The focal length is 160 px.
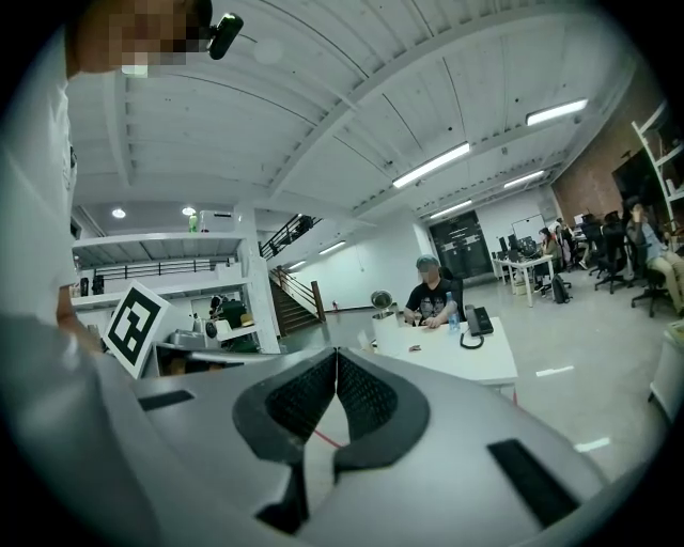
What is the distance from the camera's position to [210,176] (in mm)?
1600

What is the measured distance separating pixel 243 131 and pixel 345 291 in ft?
16.71

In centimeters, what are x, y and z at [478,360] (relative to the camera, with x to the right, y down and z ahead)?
(55.3, 35.8, 47.4)

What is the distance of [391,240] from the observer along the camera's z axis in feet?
14.55

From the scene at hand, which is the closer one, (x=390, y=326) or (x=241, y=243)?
(x=390, y=326)

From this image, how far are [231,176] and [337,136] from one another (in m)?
1.49

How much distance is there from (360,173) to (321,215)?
3.546 ft

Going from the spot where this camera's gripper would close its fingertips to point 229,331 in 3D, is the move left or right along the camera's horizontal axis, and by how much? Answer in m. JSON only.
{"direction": "left", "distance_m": 0.899}

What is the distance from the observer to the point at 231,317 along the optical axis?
1.29m

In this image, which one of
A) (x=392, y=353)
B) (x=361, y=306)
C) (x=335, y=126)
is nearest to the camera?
(x=392, y=353)

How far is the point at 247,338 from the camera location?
1.63 metres

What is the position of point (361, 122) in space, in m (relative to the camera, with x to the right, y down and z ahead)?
(0.259, -1.709, 1.456)

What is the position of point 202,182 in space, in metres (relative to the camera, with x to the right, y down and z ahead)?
(-1.735, -1.128, 1.527)

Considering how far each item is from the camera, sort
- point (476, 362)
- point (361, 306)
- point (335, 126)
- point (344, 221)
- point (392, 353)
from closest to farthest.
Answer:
point (476, 362) → point (392, 353) → point (335, 126) → point (344, 221) → point (361, 306)

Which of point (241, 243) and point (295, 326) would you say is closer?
point (241, 243)

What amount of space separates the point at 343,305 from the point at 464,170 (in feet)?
17.30

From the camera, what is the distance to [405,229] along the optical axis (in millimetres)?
4152

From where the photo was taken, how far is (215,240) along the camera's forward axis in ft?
4.20

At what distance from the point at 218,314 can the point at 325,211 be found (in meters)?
2.58

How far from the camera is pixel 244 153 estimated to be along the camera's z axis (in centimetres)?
149.2

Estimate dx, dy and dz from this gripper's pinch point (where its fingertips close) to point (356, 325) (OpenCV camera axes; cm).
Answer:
(43.0, 129.3, 373.9)

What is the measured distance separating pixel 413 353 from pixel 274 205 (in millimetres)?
2572

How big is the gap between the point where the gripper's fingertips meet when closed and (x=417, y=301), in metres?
1.48

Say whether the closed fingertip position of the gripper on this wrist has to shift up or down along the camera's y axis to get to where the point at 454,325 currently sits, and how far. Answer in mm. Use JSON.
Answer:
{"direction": "down", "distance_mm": 271}

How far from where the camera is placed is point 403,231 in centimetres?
419.8

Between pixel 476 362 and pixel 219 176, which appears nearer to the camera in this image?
pixel 476 362

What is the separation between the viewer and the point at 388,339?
0.79 m
